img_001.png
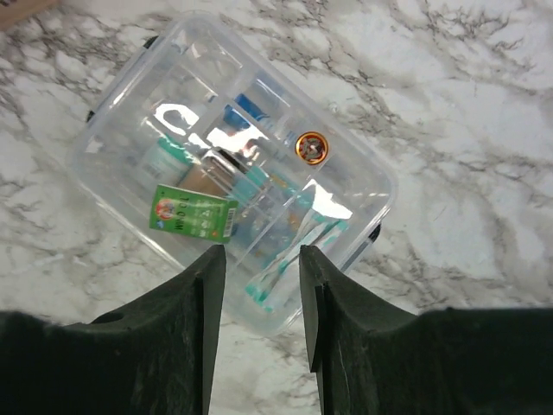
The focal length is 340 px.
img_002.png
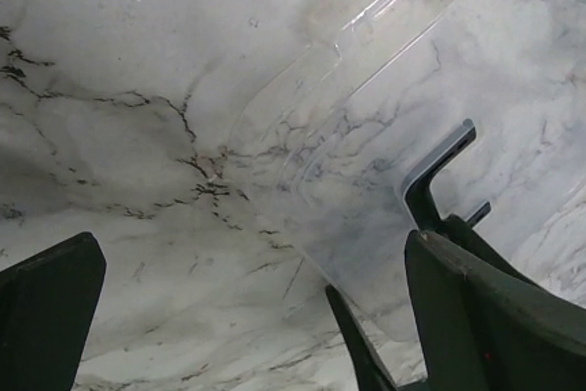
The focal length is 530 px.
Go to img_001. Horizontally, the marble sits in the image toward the right.
